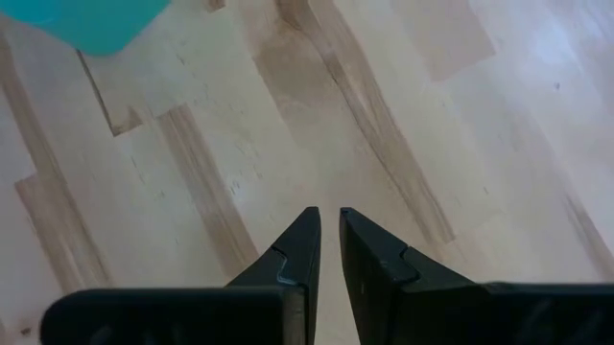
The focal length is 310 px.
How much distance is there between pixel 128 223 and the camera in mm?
166

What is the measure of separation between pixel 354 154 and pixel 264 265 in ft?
0.385

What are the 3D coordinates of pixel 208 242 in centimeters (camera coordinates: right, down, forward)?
(-5.2, 3.8, 16.6)

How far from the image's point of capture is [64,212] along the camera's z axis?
16.5 centimetres

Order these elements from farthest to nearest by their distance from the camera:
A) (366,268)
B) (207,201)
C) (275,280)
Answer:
(207,201) → (366,268) → (275,280)

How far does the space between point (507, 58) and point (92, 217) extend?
252mm

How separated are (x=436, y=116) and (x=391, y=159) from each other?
0.037 meters

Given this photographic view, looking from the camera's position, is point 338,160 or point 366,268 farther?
point 338,160

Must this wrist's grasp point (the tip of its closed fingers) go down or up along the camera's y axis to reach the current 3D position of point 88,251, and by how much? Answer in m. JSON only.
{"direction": "down", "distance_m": 0.024}

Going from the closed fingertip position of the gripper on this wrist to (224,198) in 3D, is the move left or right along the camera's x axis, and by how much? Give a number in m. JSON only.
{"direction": "left", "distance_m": 0.055}

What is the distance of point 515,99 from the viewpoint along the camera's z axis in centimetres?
18.2

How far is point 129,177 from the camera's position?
169 mm

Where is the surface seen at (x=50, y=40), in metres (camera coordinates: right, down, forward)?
(-0.145, -0.074, 0.175)

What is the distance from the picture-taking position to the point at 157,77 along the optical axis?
17.5 cm

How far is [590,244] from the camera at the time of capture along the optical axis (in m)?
0.174

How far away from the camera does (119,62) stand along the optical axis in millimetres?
176

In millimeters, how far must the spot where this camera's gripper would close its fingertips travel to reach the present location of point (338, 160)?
70

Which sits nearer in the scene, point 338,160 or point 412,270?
point 412,270

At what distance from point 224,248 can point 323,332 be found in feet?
0.224

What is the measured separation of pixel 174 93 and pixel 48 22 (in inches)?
2.37

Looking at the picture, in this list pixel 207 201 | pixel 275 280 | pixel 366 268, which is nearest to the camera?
pixel 275 280

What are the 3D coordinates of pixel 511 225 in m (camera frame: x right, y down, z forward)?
(0.115, 0.030, 0.174)

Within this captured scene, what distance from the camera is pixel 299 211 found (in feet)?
0.558

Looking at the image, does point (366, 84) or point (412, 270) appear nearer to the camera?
point (412, 270)

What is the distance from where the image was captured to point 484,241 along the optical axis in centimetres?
17.2

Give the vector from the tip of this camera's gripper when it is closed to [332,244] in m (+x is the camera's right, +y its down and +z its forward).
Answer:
(0.004, 0.021, 0.060)

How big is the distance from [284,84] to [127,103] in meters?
0.088
